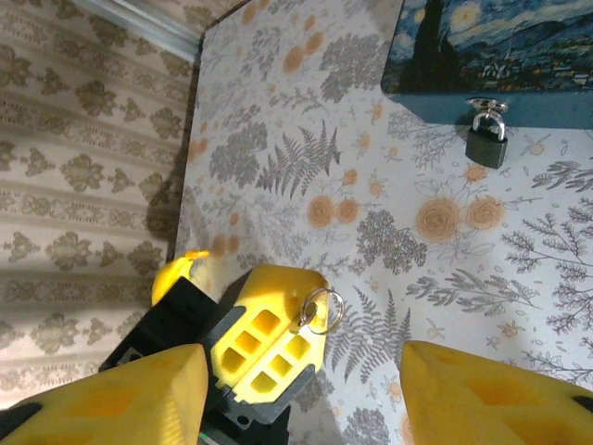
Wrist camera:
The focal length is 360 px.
less depth (the point at [534, 132] vs the point at [363, 158]) = point at [534, 132]
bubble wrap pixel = no bubble wrap in view
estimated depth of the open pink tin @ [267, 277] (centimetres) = not in the image
the tabletop @ [417, 260] camera distance (centimetres) = 35
tin in frame = true
closer: the point at [146, 391] or the point at [332, 228] = point at [146, 391]
